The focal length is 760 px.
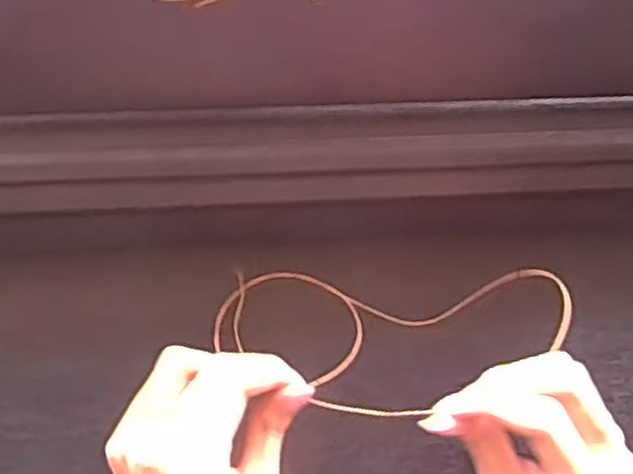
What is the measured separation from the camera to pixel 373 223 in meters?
0.468

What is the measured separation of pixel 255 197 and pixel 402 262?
0.111m

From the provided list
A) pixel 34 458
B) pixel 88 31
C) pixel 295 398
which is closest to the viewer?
pixel 295 398

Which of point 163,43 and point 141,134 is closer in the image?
point 141,134

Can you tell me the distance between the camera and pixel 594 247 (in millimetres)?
432

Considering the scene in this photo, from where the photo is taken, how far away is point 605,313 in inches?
17.25

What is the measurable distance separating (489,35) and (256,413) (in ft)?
1.142

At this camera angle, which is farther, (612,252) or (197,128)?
(612,252)

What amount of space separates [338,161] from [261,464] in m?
0.159

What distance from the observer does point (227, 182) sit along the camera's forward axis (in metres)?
0.397

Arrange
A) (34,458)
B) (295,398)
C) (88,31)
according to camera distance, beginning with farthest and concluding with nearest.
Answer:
1. (88,31)
2. (34,458)
3. (295,398)

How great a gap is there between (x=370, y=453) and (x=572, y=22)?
0.333 meters

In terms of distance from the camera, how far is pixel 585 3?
52.3 centimetres

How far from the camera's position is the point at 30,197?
0.398 m

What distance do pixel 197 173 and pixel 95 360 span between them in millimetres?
120

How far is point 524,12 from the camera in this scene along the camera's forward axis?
55.0cm

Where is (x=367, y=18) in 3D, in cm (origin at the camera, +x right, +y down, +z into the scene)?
(4.0, -17.0, 58.5)

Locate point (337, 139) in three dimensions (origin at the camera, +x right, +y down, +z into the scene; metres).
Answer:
(0.011, -0.052, 0.399)

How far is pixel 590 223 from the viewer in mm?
430

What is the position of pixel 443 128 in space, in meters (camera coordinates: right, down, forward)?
(0.068, -0.058, 0.404)

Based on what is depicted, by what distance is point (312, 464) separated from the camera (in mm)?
428

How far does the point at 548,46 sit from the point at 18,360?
1.367ft

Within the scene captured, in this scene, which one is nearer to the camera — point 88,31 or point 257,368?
point 257,368
